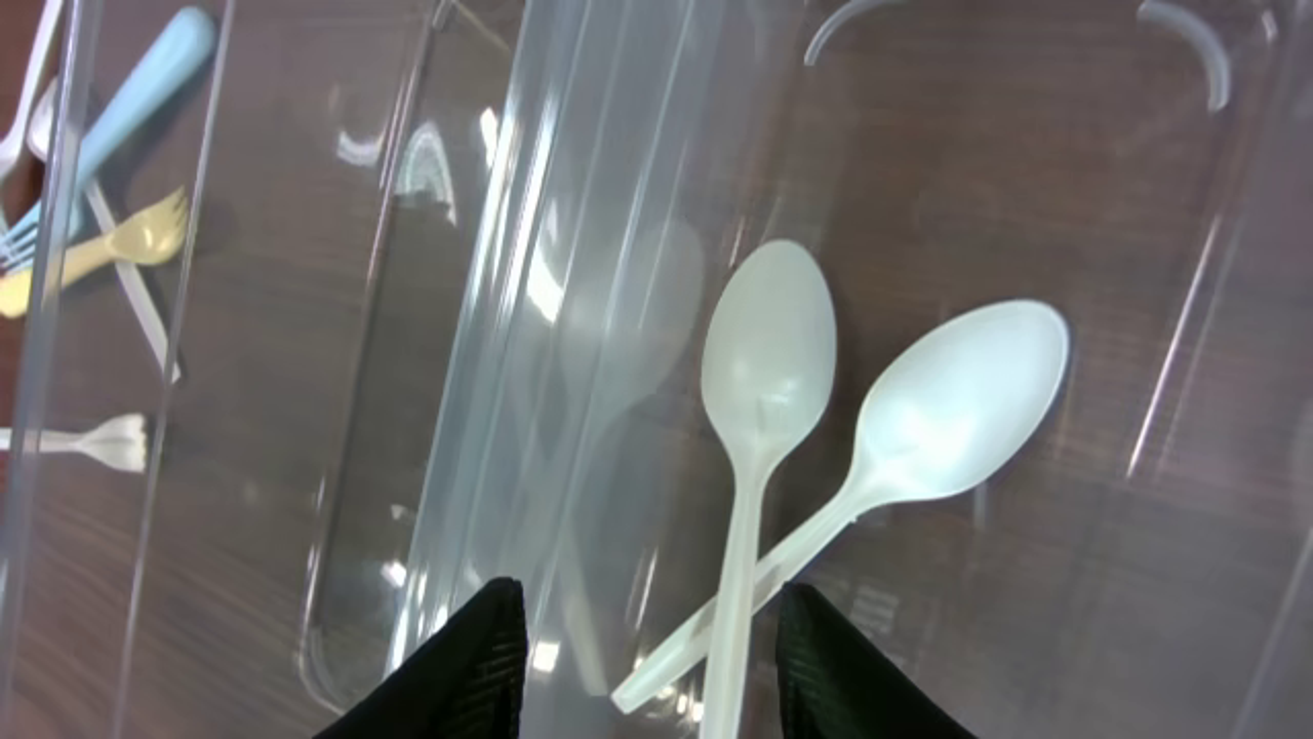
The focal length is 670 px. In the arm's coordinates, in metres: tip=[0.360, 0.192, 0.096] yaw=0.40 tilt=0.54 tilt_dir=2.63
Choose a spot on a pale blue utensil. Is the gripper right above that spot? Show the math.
Pale blue utensil: pixel (179, 50)
Where the gripper would land: (771, 488)
Error right in the picture ≈ -0.246 m
Error up in the picture ≈ 0.161 m
Picture right, in the arm's axes = (cos(yaw), sin(yaw)) = (cos(0.40), sin(0.40)) = (0.921, 0.389)
Picture up, in the arm's axes = (-sin(yaw), cos(yaw)) = (-0.389, 0.921)
Move = error right * picture right + error up * picture up = -0.246 * (0.921, 0.389) + 0.161 * (-0.389, 0.921) = (-0.289, 0.053) m
Goal = tip + move = (0.360, 0.192) + (-0.289, 0.053) = (0.071, 0.245) m
Length of the move = sqrt((-0.289)^2 + 0.053^2) = 0.294 m
Lined up (within 0.02 m)? 0.294 >= 0.02, so no
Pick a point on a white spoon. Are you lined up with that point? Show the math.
White spoon: pixel (959, 399)
Where the gripper would land: (771, 488)
Error right in the picture ≈ 0.049 m
Error up in the picture ≈ 0.026 m
Picture right, in the arm's axes = (cos(yaw), sin(yaw)) = (cos(0.40), sin(0.40)) = (0.921, 0.389)
Picture up, in the arm's axes = (-sin(yaw), cos(yaw)) = (-0.389, 0.921)
Move = error right * picture right + error up * picture up = 0.049 * (0.921, 0.389) + 0.026 * (-0.389, 0.921) = (0.035, 0.043) m
Goal = tip + move = (0.360, 0.192) + (0.035, 0.043) = (0.395, 0.235) m
Length of the move = sqrt(0.035^2 + 0.043^2) = 0.055 m
Lined up (within 0.02 m)? 0.055 >= 0.02, so no
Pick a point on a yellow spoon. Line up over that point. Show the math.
Yellow spoon: pixel (144, 243)
Where the gripper would land: (771, 488)
Error right in the picture ≈ -0.278 m
Error up in the picture ≈ 0.085 m
Picture right, in the arm's axes = (cos(yaw), sin(yaw)) = (cos(0.40), sin(0.40)) = (0.921, 0.389)
Picture up, in the arm's axes = (-sin(yaw), cos(yaw)) = (-0.389, 0.921)
Move = error right * picture right + error up * picture up = -0.278 * (0.921, 0.389) + 0.085 * (-0.389, 0.921) = (-0.289, -0.030) m
Goal = tip + move = (0.360, 0.192) + (-0.289, -0.030) = (0.071, 0.162) m
Length of the move = sqrt((-0.289)^2 + (-0.030)^2) = 0.291 m
Already lined up (within 0.02 m)? 0.291 >= 0.02, so no
